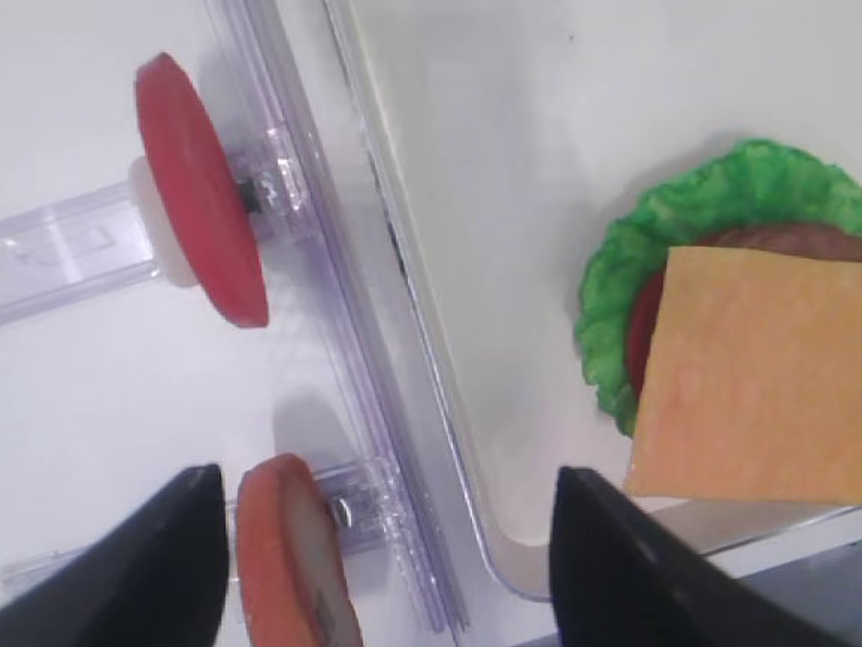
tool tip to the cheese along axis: 11.7 centimetres
